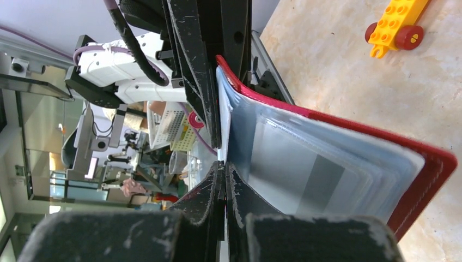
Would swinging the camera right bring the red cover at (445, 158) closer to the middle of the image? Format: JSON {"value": "yes"}
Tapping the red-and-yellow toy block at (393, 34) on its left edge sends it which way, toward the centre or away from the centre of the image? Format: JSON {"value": "away from the centre"}
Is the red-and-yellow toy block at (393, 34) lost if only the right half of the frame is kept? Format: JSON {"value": "no"}
